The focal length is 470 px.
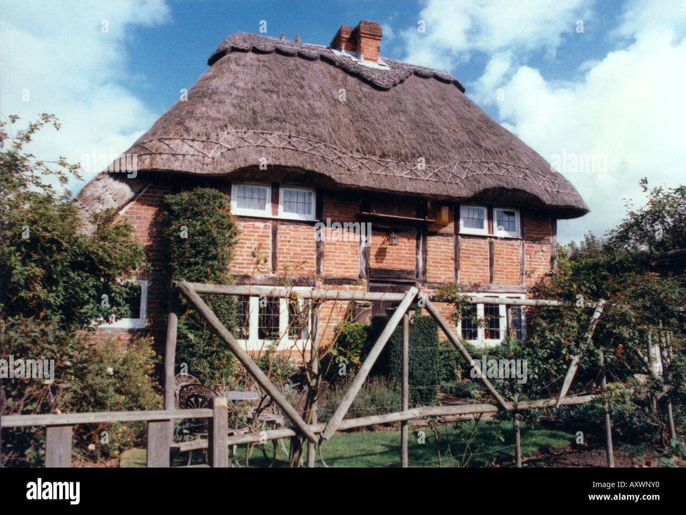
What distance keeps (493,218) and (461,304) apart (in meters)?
6.41

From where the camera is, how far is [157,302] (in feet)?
25.5

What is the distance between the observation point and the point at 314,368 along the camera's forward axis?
12.5 ft

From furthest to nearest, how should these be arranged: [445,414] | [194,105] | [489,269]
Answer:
[489,269] → [194,105] → [445,414]

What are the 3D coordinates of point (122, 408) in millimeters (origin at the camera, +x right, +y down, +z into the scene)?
(-2621, 1798, 5613)

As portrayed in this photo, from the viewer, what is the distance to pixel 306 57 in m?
11.4

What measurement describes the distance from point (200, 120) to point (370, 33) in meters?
7.08

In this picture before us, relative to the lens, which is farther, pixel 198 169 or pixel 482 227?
pixel 482 227

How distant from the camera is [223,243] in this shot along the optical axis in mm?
7684

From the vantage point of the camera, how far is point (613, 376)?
524cm

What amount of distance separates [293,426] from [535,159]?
10023 millimetres

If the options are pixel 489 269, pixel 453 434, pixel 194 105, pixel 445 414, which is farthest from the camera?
pixel 489 269

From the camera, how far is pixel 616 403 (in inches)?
199

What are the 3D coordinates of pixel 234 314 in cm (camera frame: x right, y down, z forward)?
(-175, 91, 757)

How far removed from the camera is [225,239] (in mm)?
7723

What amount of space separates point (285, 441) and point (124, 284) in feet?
9.36

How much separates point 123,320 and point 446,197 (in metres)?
6.41

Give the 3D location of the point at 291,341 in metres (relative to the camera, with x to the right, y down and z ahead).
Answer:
(-0.95, 1.55, 8.66)

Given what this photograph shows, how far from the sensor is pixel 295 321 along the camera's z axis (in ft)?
13.9

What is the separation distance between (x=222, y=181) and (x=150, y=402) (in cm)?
397

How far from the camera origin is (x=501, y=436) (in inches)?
177

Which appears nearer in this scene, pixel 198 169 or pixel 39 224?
pixel 39 224

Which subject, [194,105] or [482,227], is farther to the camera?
[482,227]
